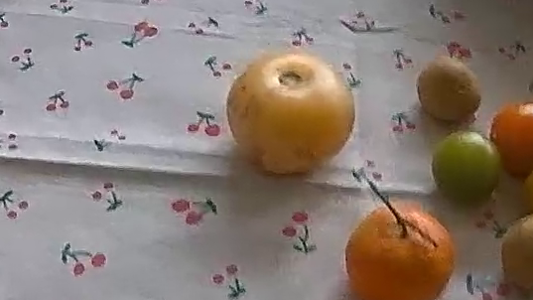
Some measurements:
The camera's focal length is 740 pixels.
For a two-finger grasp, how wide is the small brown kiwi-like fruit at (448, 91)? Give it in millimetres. Something like 30 millimeters.
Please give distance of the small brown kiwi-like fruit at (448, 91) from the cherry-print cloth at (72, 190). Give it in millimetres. Approximately 163 millimeters.
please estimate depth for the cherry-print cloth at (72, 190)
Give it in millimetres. Roughly 292 millimeters from the viewpoint.
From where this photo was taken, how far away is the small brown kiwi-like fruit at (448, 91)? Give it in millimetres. I'd say 313 millimeters.
